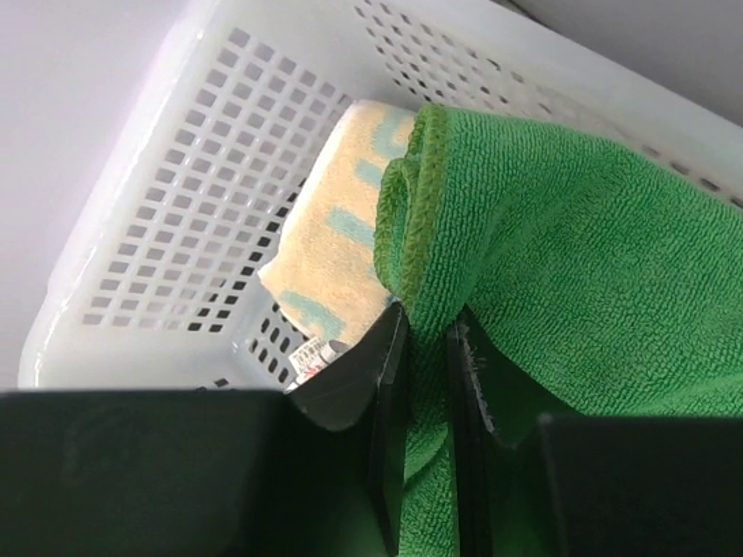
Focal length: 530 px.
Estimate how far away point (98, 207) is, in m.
0.24
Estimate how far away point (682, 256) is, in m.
0.14
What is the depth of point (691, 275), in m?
0.14
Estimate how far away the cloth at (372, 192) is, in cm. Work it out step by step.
True size ≈ 12.4 cm
Endpoints: (302, 329), (412, 115)
Apparent size = √((412 - 302)² + (329 - 115)²) = 241 px
Distance from the camera = focal length · true size / apparent size = 530 · 12.4 / 241 = 27.3 cm
